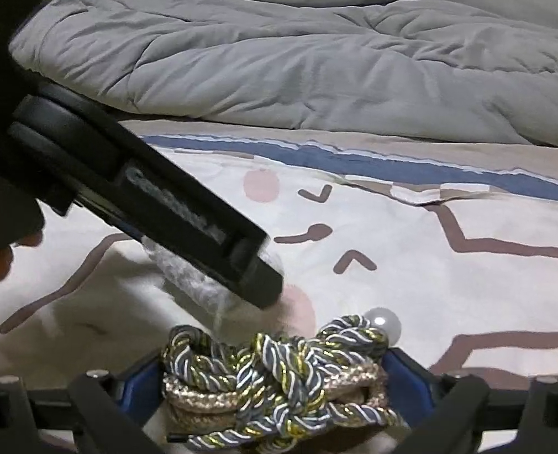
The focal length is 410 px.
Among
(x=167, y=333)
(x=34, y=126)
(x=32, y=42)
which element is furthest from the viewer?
(x=32, y=42)

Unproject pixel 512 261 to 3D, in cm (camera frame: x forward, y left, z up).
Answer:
(22.7, -14.5, -2.0)

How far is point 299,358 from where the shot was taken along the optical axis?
0.120 metres

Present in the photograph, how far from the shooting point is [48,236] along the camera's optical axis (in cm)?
27.9

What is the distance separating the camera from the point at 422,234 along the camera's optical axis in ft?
0.854

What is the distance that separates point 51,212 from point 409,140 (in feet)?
1.268

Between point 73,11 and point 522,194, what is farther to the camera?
point 73,11

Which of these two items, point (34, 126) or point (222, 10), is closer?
point (34, 126)

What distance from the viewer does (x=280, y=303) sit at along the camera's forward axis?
8.50 inches

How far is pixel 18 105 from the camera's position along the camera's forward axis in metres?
0.088

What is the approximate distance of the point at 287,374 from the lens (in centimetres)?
11.5

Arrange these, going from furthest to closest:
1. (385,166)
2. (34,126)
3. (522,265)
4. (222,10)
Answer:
(222,10), (385,166), (522,265), (34,126)

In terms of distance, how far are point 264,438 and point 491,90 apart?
484 millimetres

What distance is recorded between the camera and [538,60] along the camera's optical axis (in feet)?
1.396

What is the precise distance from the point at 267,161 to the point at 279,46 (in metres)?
0.281

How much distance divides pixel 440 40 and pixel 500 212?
0.347 meters

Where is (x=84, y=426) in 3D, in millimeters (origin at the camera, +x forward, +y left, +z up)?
(66, 38, -38)

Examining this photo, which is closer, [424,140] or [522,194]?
[522,194]

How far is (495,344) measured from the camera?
17.5 cm

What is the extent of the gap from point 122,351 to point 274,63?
1.440 ft

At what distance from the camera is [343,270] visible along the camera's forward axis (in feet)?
0.775

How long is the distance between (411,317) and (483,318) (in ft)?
0.127

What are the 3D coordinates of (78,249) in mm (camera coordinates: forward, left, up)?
(263, 140, -14)
